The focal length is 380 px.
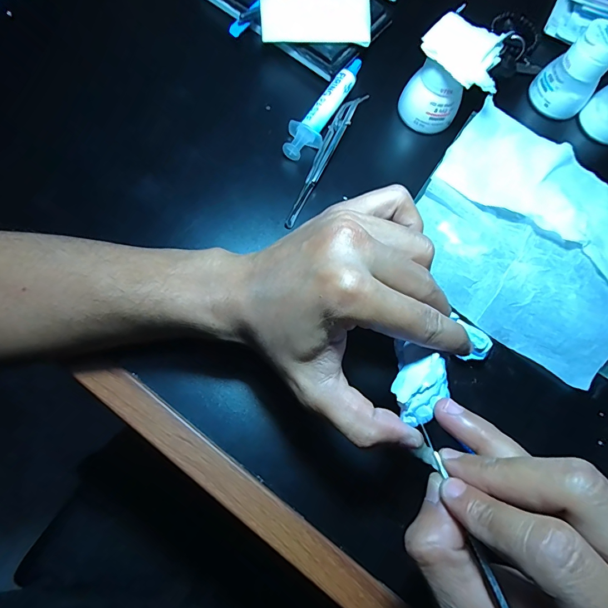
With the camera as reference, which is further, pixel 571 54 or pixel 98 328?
pixel 571 54

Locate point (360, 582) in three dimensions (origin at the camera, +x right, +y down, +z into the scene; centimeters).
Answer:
(3.5, 17.1, 23.4)

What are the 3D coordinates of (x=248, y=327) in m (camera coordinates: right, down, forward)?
(-0.030, 0.013, 0.207)

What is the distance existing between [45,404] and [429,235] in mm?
464

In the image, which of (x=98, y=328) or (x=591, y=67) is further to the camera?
(x=591, y=67)

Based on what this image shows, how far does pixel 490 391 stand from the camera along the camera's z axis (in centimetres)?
28.1

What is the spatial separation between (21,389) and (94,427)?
0.116 metres

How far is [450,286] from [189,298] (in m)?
0.191

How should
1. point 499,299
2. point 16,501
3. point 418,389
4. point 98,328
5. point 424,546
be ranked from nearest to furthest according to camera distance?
point 424,546 → point 418,389 → point 98,328 → point 499,299 → point 16,501

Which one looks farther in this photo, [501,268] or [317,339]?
[501,268]

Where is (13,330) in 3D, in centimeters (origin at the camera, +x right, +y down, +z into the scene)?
(-15.8, 1.5, 21.0)

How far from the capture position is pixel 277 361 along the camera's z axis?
0.663ft

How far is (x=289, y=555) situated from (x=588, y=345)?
0.256m

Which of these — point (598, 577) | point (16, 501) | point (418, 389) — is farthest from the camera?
point (16, 501)

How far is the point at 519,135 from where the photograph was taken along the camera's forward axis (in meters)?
0.319

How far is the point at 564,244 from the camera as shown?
0.302 m

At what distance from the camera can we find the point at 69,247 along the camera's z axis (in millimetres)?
216

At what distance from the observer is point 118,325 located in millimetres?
213

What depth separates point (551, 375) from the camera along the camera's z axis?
0.950 ft

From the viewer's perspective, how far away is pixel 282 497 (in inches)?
9.76

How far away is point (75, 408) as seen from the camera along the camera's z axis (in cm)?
48.5

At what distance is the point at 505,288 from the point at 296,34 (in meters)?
0.270

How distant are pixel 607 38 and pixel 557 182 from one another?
0.385 ft
